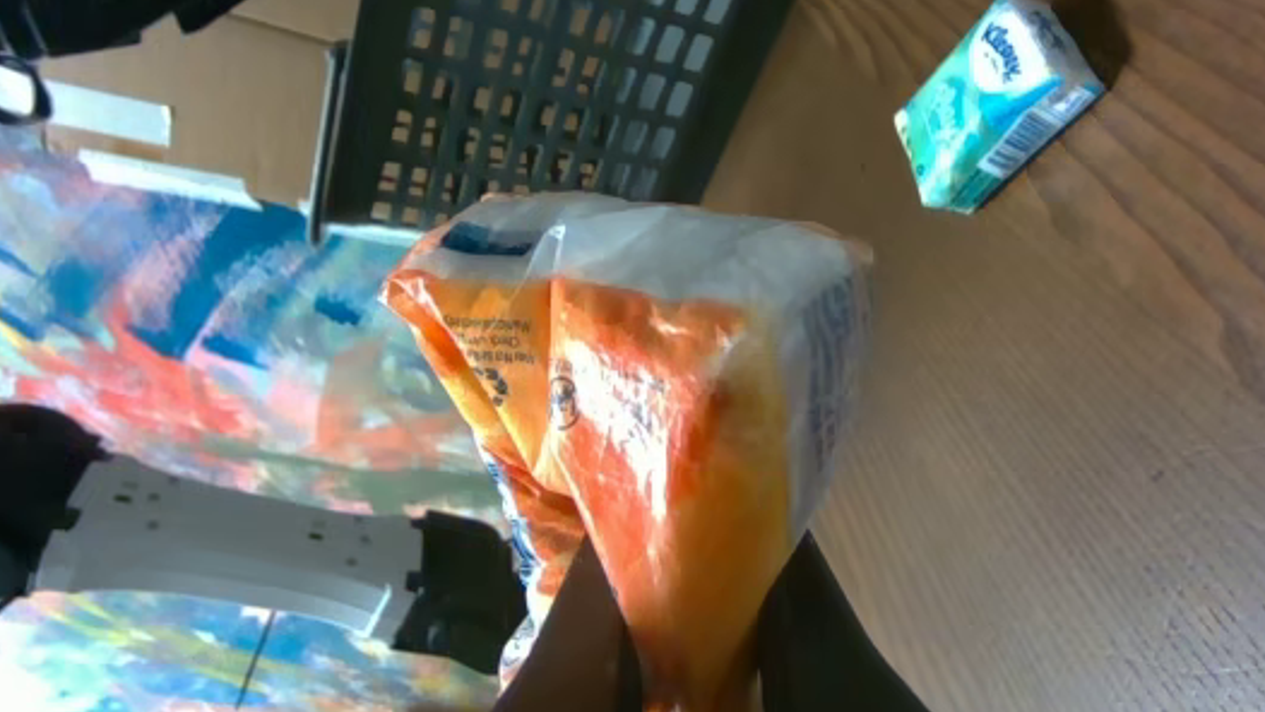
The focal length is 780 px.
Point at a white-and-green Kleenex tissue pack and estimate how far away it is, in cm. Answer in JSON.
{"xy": [1013, 85], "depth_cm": 28.3}
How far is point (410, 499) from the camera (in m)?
1.236
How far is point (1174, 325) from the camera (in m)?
0.237
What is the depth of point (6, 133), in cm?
83.6
